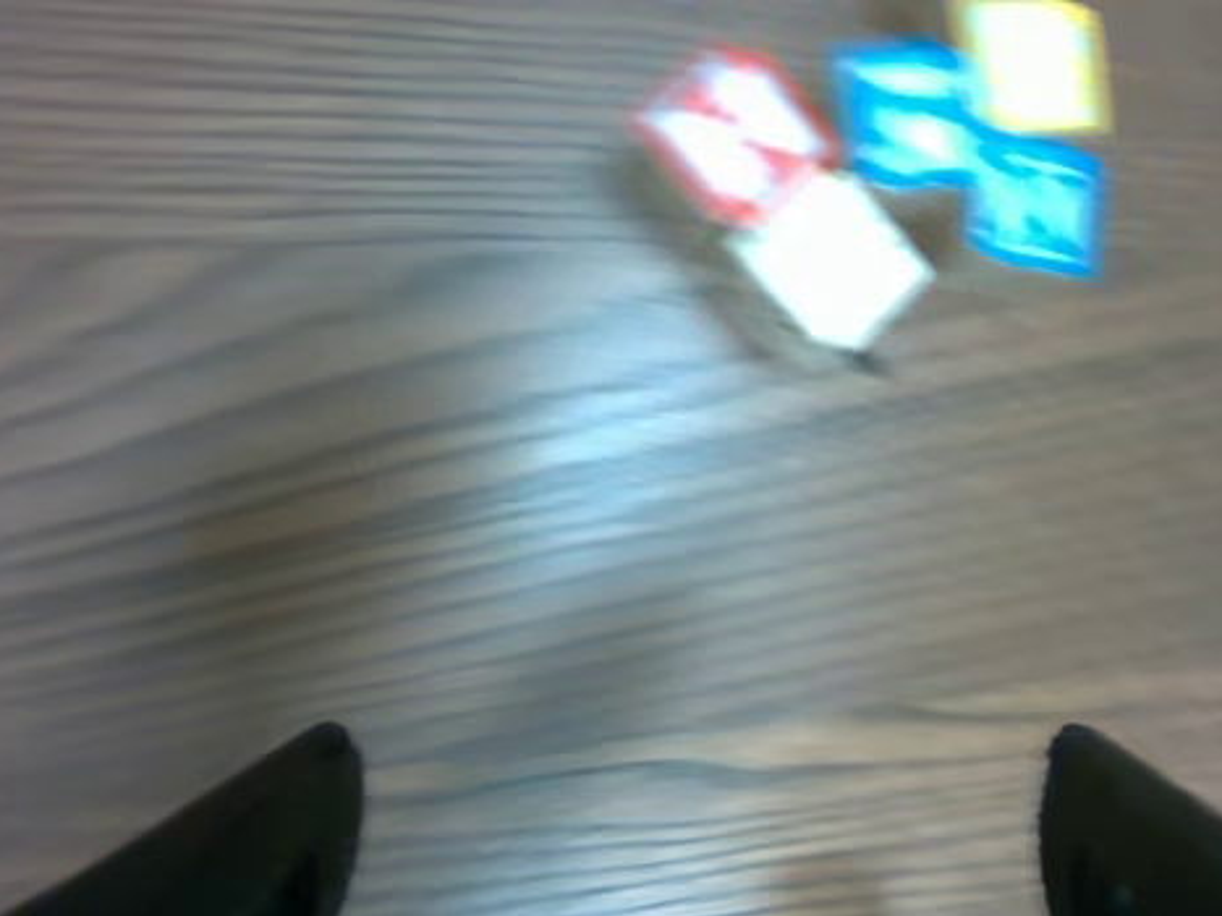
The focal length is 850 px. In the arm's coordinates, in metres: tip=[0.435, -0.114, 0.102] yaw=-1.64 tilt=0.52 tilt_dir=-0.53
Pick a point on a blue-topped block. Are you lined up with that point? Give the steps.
Blue-topped block: pixel (1037, 200)
Spot straight below the gripper: (566, 617)
Offset right in the picture: about 0.104 m
Offset up in the picture: about 0.099 m
Picture right, in the arm's axes = (cos(yaw), sin(yaw)) = (cos(-1.64), sin(-1.64)) = (-0.069, -0.998)
Picture up, in the arm's axes = (-sin(yaw), cos(yaw)) = (0.998, -0.069)
Move = offset right * picture right + offset up * picture up = 0.104 * (-0.069, -0.998) + 0.099 * (0.998, -0.069) = (0.092, -0.111) m
Target = tip + move = (0.435, -0.114) + (0.092, -0.111) = (0.527, -0.225) m
Distance to move = sqrt(0.092^2 + (-0.111)^2) = 0.144 m
Lined up (within 0.02 m)? 0.144 >= 0.02, so no
